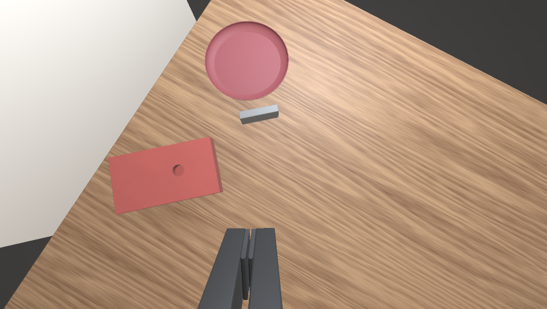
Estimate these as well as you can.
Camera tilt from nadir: 7 degrees
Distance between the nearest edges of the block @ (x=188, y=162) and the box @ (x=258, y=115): 6 cm
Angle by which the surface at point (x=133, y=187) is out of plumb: 90 degrees
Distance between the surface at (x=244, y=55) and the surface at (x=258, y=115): 14 cm
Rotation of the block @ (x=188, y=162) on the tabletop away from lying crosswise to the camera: 12 degrees
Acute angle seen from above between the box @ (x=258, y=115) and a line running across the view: 12 degrees
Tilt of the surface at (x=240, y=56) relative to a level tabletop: 0 degrees
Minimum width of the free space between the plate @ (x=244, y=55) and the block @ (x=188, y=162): 9 cm
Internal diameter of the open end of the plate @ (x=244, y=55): 16 cm
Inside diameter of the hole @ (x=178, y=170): 2 cm
